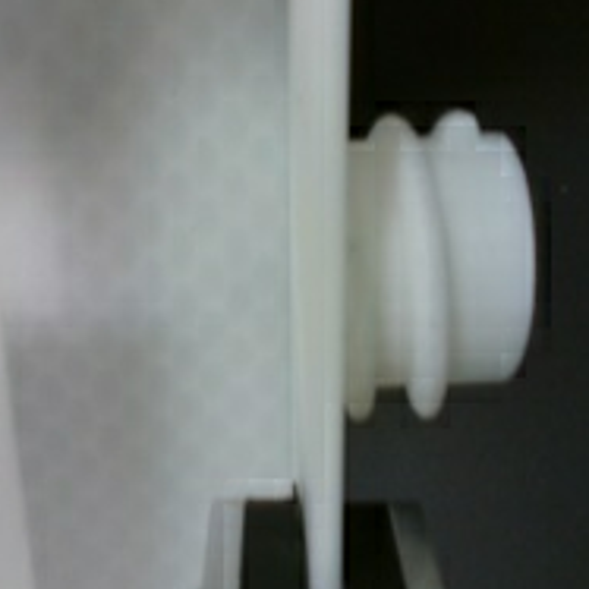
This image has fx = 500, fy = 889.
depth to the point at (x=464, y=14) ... 3.8 inches.
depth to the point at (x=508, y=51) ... 3.9 inches.
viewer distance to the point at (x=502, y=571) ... 4.9 inches.
